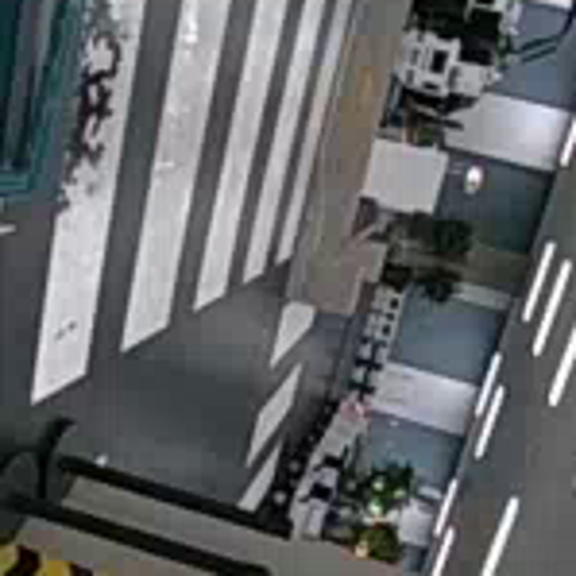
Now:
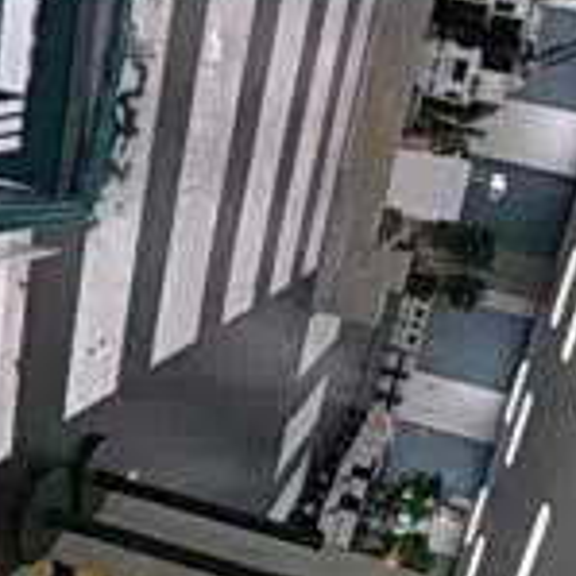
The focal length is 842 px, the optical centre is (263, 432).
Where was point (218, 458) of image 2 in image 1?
[187, 443]
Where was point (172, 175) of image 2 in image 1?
[145, 159]
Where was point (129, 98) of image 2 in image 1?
[102, 78]
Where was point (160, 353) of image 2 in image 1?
[131, 338]
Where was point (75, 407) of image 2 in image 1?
[43, 391]
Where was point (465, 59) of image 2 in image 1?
[444, 51]
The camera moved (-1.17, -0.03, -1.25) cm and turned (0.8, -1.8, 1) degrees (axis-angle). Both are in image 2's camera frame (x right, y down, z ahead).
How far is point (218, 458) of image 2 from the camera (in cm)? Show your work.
Same point in image 1: (187, 443)
Lens distortion: small
With the camera's turn undone = (187, 443) rotated by (-0.8, 1.8, -1) degrees = (214, 456)
Shift in x = 214 - 218 = -4 px, too small to triangulate
Estimated depth ≈ 503.9 cm
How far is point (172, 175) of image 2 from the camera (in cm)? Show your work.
Same point in image 1: (145, 159)
Lens distortion: small
With the camera's turn undone = (145, 159) rotated by (-0.8, 1.8, -1) degrees = (168, 175)
Shift in x = 168 - 172 = -4 px, too small to triangulate
Estimated depth ≈ 304.5 cm
